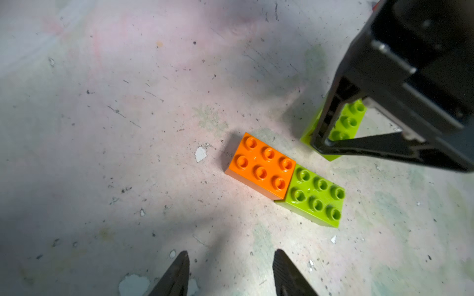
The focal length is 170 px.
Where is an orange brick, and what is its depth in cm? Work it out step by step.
Location: (259, 165)
Edges: (235, 152), (289, 183)
Size in the image = √((289 − 235)² + (183 − 152)²) = 62 px
True size ≈ 4.6 cm
Distance = focal length × true size / size in the image = 170 × 4.6 / 62 = 12.6 cm
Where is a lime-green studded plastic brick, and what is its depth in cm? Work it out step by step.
Location: (315, 196)
Edges: (289, 184), (341, 211)
Size in the image = √((341 − 289)² + (211 − 184)²) = 59 px
True size ≈ 4.4 cm
Distance = focal length × true size / size in the image = 170 × 4.4 / 59 = 12.7 cm
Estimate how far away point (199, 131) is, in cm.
14.2
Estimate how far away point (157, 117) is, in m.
0.14
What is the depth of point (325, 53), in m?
0.19
